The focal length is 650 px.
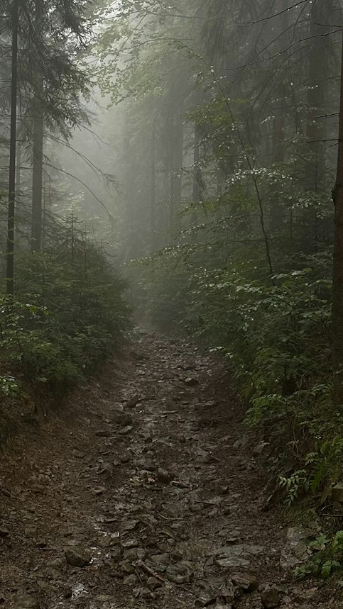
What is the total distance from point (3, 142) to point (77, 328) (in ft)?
18.2

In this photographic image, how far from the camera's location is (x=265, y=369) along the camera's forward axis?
7.10 meters

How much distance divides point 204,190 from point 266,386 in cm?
704

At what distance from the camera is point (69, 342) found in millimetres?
9215

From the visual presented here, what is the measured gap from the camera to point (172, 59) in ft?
57.5

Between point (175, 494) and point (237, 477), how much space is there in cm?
62

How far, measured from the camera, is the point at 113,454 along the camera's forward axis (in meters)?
7.27

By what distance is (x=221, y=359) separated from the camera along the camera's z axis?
10.5 meters

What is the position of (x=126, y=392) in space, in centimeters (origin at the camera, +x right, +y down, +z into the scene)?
(-65, 119, 965)

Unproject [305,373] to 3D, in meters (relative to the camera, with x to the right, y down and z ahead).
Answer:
(1.29, 0.63, 6.59)

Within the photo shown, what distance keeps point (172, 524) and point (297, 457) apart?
1.17 m

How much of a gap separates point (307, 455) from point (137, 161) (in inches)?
896

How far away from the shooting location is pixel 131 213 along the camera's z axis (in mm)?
27761

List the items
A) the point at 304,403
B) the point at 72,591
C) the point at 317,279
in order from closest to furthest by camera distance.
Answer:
the point at 72,591 < the point at 304,403 < the point at 317,279

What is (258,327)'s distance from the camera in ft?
26.3

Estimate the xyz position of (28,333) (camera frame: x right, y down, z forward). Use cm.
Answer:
(-167, 31, 775)

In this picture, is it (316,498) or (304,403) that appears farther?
(304,403)

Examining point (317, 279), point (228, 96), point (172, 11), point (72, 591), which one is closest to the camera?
point (72, 591)

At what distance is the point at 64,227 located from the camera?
50.8 ft

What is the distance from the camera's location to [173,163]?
22.1m

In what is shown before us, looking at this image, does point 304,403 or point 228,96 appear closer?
point 304,403

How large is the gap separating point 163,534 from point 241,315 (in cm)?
393
